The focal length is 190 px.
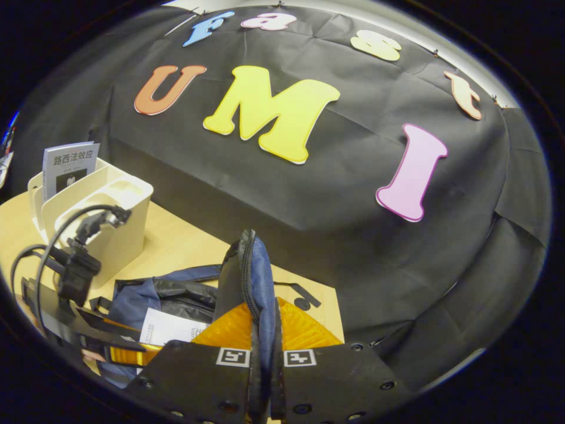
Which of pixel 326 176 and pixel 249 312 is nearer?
pixel 249 312

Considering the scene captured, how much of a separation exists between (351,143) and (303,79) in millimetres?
271

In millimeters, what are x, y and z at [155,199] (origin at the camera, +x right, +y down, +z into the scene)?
(-493, -57, 609)

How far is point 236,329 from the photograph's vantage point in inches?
3.32

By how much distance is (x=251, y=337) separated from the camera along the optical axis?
0.253 ft

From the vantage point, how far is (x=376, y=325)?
1.854 ft

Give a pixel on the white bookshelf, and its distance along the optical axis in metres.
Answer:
(133, 239), 0.316 metres

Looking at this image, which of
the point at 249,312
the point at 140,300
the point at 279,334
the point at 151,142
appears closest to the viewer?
the point at 279,334

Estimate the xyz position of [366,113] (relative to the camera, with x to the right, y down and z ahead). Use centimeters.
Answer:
(24.1, -31.2, 42.0)

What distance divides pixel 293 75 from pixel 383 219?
1.804ft

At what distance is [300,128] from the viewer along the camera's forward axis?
0.47 meters

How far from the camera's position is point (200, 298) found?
1.009 feet

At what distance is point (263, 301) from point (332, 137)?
477mm

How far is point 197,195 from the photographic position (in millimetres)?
563

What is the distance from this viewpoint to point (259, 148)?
19.84 inches

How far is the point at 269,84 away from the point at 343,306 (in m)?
0.90

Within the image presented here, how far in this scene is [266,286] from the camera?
0.407 ft

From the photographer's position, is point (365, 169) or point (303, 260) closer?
point (365, 169)
